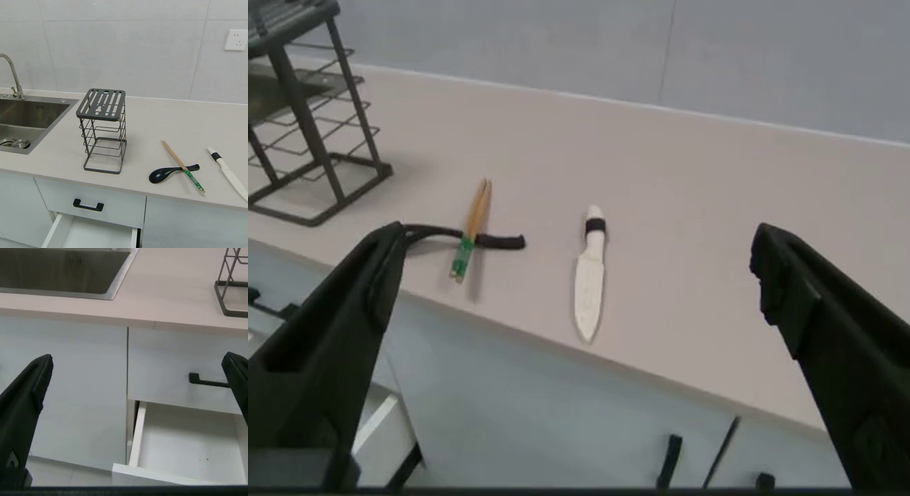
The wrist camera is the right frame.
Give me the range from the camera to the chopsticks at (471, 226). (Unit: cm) 47.5 centimetres
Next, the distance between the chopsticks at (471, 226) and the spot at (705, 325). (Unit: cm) 25.6 centimetres
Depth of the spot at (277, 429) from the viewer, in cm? 5.9 centimetres
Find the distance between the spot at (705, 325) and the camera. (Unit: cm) 40.4 centimetres
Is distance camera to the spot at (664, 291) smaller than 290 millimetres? No
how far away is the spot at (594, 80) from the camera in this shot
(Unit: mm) 858 millimetres
